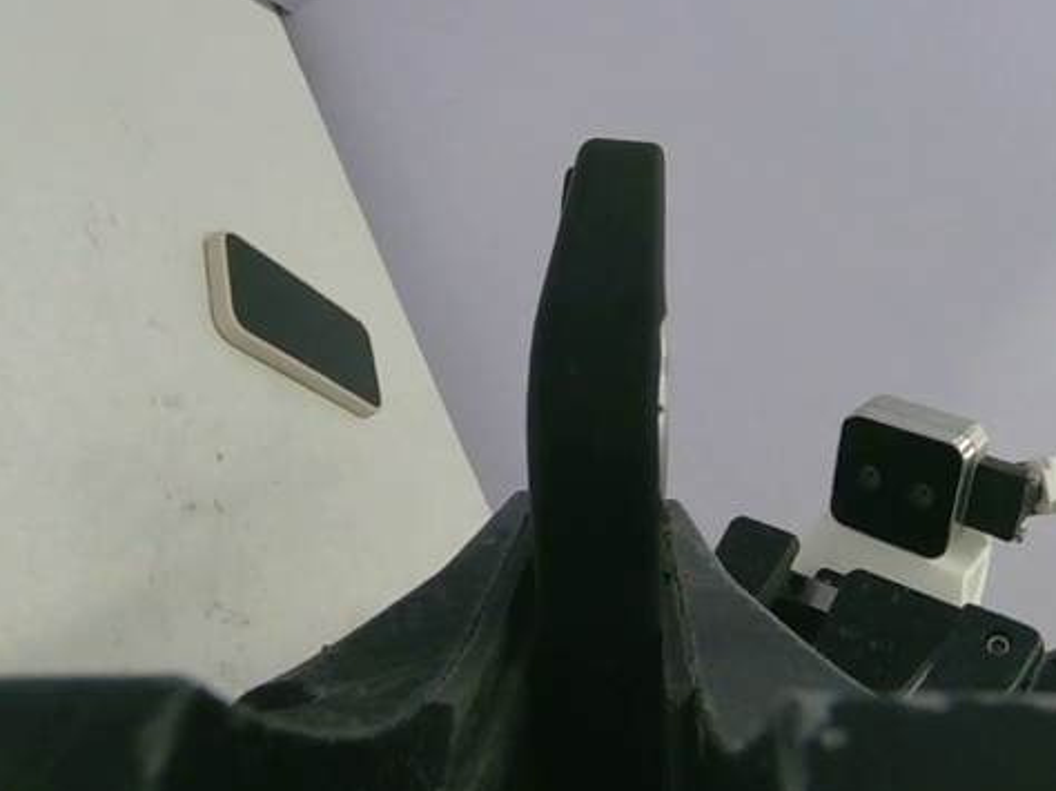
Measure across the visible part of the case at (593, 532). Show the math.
True span: about 1.1 cm
Endpoints: (538, 532), (660, 532)
Span in pixels = 660 - 538 = 122 px
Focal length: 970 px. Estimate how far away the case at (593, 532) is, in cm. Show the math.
Depth = focal length * true span / span in pixels = 970 * 1.1 / 122 = 8.7 cm
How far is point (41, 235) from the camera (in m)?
0.43
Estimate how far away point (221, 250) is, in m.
0.55
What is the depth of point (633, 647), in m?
0.09
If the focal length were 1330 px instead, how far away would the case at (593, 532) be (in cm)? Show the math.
Depth = focal length * true span / span in pixels = 1330 * 1.1 / 122 = 12.0 cm
